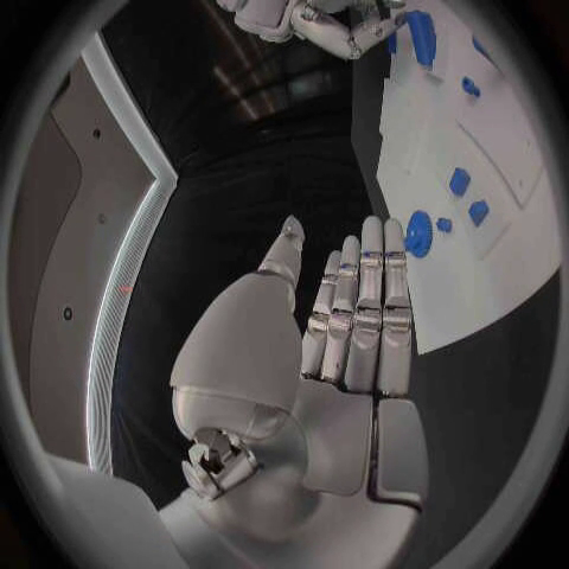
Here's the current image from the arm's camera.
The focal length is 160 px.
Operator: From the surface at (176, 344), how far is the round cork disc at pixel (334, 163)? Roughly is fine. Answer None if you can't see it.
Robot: None
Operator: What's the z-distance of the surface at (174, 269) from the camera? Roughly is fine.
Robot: About 101 centimeters
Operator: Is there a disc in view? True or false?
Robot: True
